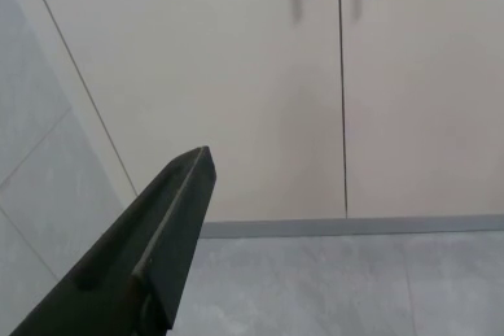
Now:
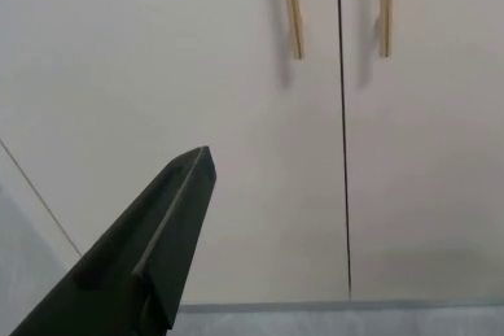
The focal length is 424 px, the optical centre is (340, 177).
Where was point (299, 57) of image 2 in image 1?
out of view
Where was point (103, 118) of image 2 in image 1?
[158, 42]
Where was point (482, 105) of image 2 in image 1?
[445, 35]
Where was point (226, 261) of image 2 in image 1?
[244, 176]
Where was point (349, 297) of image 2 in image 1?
[345, 215]
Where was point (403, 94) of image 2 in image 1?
[385, 25]
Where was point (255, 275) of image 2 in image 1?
[268, 191]
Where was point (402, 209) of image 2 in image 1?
[387, 128]
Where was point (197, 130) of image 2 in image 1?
[229, 53]
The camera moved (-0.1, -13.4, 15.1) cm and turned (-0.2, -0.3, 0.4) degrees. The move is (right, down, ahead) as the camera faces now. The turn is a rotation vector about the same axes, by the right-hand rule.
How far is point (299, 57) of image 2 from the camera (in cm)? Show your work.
Same point in image 1: out of view, so can't triangulate
Depth by eye ~ 41.3 cm
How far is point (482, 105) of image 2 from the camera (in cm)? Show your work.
Same point in image 1: (445, 35)
Lens distortion: small
Without the rotation = (445, 35) rotated by (0.2, 0.3, -0.4) degrees = (446, 32)
Shift in y = 32 - 105 = -73 px
Pixels from centre = 32 - 177 = -145 px
Depth = (focal length * move down - pixels from centre * move ahead) / shift = (424 * (-13.4) - (-145) * 15.1) / (-73) = (-5681.6 - (-2189.5)) / (-73) = -3492.1 / (-73) = 47.8 cm
